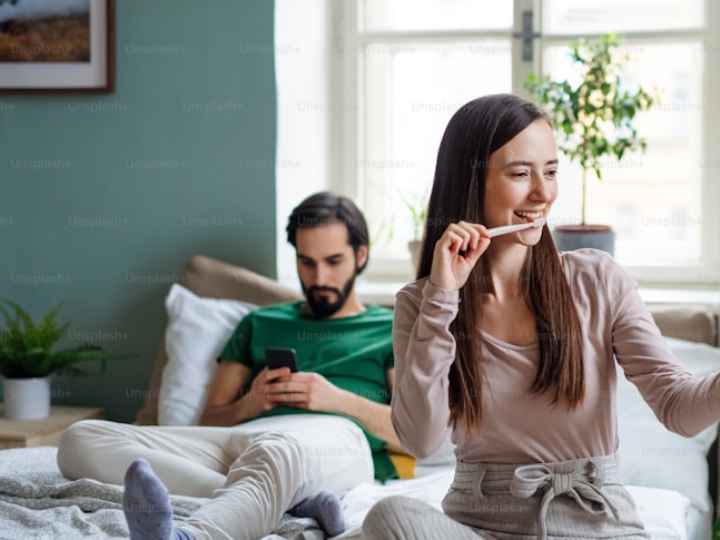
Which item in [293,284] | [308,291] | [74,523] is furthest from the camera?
[293,284]

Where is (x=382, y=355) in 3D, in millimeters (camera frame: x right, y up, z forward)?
(55, -211, 2804)

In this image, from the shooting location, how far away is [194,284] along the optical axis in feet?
10.8

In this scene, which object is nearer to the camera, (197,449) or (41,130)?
(197,449)

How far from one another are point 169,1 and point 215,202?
61 cm

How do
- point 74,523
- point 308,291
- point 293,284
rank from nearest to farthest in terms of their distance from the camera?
point 74,523 < point 308,291 < point 293,284

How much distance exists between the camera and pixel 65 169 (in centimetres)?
357

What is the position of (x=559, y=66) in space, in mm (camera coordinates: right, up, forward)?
(597, 610, 3396)

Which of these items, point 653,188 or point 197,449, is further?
point 653,188

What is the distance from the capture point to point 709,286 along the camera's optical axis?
10.8ft

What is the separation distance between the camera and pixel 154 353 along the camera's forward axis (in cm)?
353

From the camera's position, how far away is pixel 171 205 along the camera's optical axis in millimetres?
3484

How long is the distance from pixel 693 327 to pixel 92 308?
1.83 metres

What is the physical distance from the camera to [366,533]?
158 cm

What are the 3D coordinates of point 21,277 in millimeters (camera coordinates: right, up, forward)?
(-1055, -25, 3623)

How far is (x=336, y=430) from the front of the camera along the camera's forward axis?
2.48m

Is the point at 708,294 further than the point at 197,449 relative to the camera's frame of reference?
Yes

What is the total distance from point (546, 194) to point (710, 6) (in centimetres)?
172

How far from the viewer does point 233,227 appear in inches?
135

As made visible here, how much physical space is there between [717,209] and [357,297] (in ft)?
3.54

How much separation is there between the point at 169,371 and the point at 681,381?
164cm

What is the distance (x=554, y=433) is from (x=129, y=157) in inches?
82.3

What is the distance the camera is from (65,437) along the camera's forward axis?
2.43m
